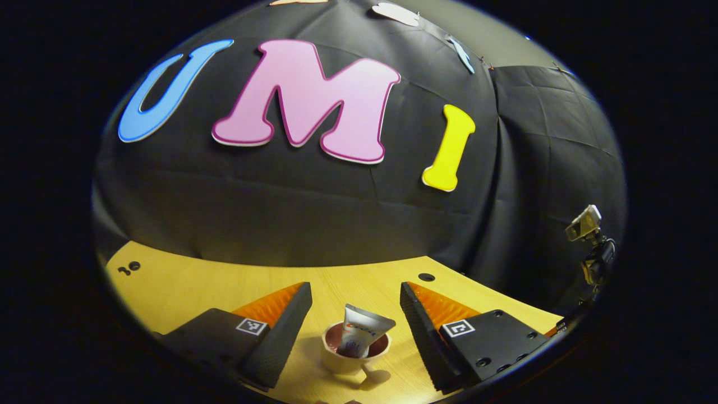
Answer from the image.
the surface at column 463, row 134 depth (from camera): 47.5 cm
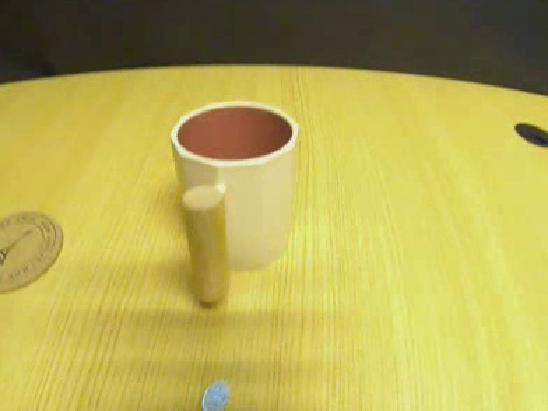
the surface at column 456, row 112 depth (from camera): 50.9 cm
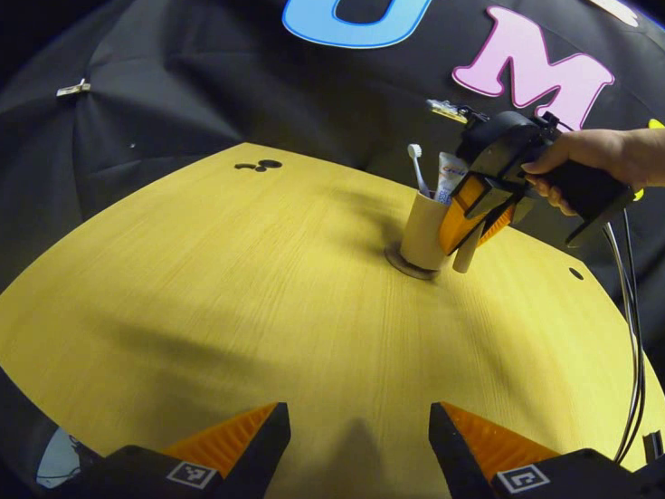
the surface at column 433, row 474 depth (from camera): 14.4 cm
